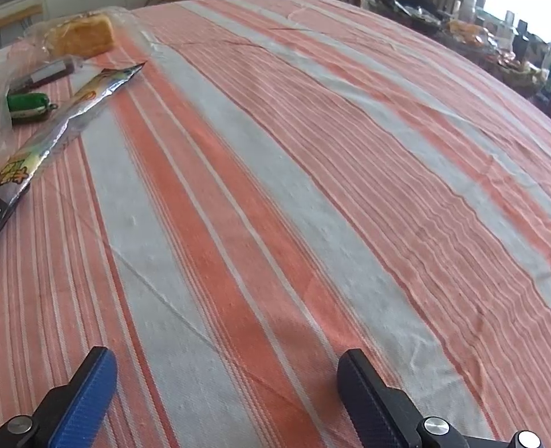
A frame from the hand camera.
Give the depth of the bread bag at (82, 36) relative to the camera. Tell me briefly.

The depth is 28.4 cm.

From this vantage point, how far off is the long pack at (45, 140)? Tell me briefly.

Roughly 17.5 cm.

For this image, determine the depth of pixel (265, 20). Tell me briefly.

Looks like 42.0 cm.

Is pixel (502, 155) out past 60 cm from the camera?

No

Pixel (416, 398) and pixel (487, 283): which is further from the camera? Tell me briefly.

Farther: pixel (487, 283)

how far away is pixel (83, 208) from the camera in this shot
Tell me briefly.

The depth is 16.0 cm.

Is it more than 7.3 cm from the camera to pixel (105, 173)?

Yes

